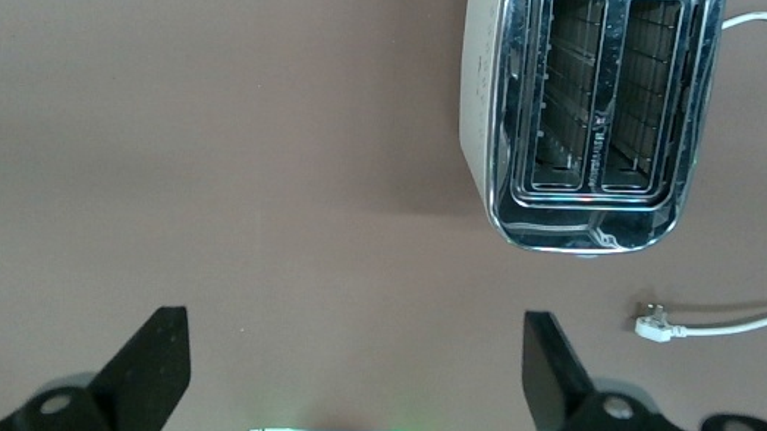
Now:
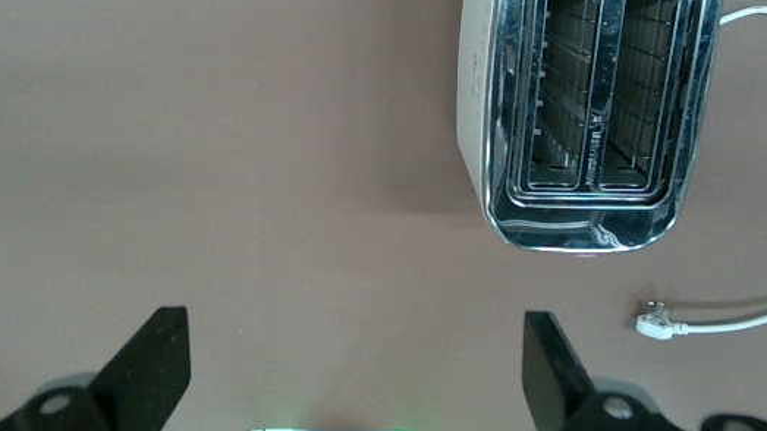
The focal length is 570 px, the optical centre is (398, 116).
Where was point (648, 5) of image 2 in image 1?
[651, 9]
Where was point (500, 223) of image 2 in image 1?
[503, 223]
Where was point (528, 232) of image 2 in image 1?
[530, 233]
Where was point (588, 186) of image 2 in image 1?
[591, 187]
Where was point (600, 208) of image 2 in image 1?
[602, 209]
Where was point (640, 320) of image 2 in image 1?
[639, 322]
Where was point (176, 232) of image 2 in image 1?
[179, 231]
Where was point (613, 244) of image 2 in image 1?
[614, 245]
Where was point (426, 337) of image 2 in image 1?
[426, 338]
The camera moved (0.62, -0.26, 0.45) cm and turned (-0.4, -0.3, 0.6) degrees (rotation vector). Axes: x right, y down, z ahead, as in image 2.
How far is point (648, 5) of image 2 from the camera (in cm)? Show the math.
In image 1: (651, 9)
Lens distortion: small
With the camera's turn undone = (651, 9) rotated by (0.4, 0.3, -0.6) degrees = (654, 2)
Parallax in x = 654 - 648 = 6 px, too small to triangulate
Depth ≈ 40.5 cm
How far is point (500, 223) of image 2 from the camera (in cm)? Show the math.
In image 1: (503, 223)
Lens distortion: small
With the camera's turn undone = (503, 223) rotated by (0.4, 0.3, -0.6) degrees = (507, 218)
Parallax in x = 507 - 500 = 7 px, too small to triangulate
Depth ≈ 41.7 cm
